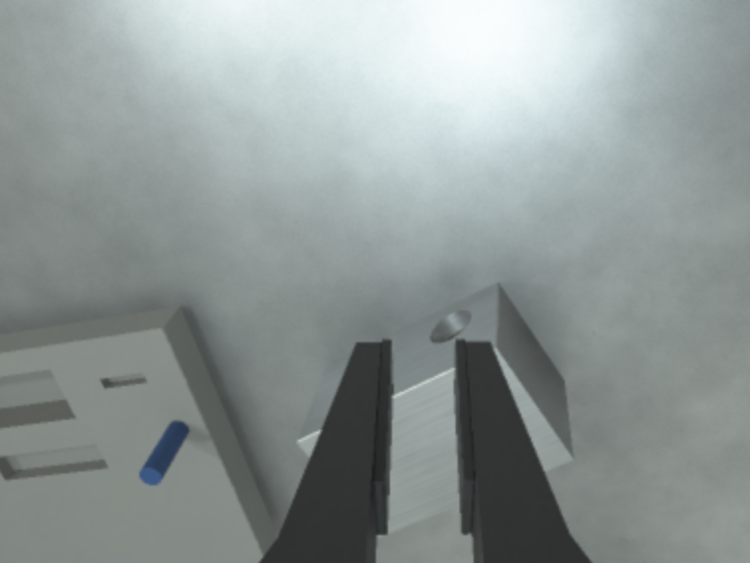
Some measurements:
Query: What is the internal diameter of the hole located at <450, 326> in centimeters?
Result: 2.0 centimetres
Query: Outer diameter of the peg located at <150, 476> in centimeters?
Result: 1.0 centimetres
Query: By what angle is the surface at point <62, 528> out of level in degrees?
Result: 0°
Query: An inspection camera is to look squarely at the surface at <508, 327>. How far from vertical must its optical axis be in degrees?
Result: 90°
